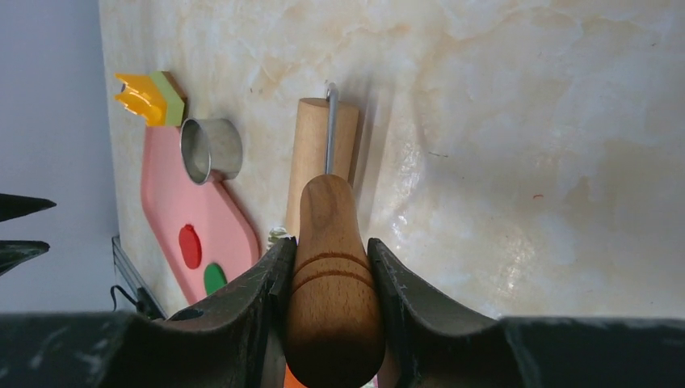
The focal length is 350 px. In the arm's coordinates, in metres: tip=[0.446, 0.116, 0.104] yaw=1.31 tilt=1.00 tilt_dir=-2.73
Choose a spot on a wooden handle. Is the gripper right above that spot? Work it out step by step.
Wooden handle: pixel (334, 326)
Where the gripper would land: (434, 215)
Offset right in the picture ≈ 0.042 m (measured in the arm's xy plane; from this camera angle, the point appears left of the landing spot)
Offset up in the picture ≈ -0.005 m
Picture right, in the arm's axes = (cos(yaw), sin(yaw)) = (cos(1.31), sin(1.31)) = (0.258, 0.966)
Picture up, in the arm's axes = (-sin(yaw), cos(yaw)) = (-0.966, 0.258)
Move = offset right * picture right + offset up * picture up = 0.042 * (0.258, 0.966) + (-0.005) * (-0.966, 0.258) = (0.016, 0.039) m
Goal = tip + move = (0.446, 0.116) + (0.016, 0.039) = (0.462, 0.155) m
Distance to move = sqrt(0.016^2 + 0.039^2) = 0.042 m
Lined up (within 0.02 m)? 0.042 >= 0.02, so no
